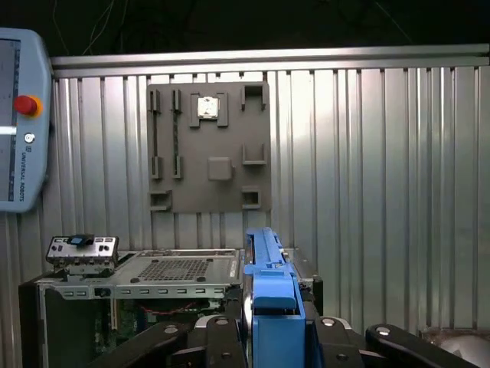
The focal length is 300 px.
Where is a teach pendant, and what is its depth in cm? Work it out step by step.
Pixel: (19, 116)
Opposite edges: (26, 29), (26, 211)
Apparent size = 211 - 29 = 182 px
Real size ≈ 28.9 cm
Distance from the camera = focal length · real size / apparent size = 300 · 28.9 / 182 = 47.6 cm
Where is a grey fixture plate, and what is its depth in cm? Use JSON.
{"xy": [208, 146], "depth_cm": 50.8}
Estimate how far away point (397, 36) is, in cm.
129.5
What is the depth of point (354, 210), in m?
0.52
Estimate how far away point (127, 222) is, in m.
0.52
